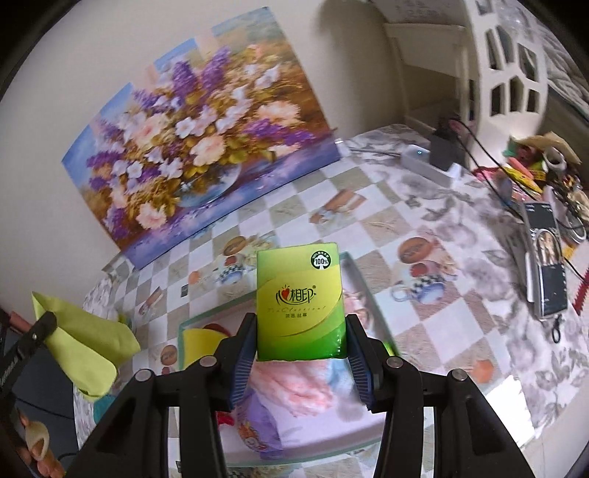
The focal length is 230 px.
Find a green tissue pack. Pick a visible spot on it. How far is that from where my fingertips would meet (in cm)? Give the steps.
Where the fingertips would meet: pixel (300, 321), depth ~ 12.9 cm
Green tissue pack: pixel (299, 304), depth ~ 11.4 cm
Forward = object depth - fingertip depth = 11.4 - 12.9 = -1.5 cm
Right of the fingertips ~ -0.1 cm
Down from the fingertips ~ -1.3 cm
Total distance = sqrt(forward**2 + right**2 + down**2) = sqrt((-1.5)**2 + (-0.1)**2 + (-1.3)**2) = 2.0 cm
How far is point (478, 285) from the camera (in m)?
0.230
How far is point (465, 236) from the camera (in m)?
0.271
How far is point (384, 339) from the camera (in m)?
0.236
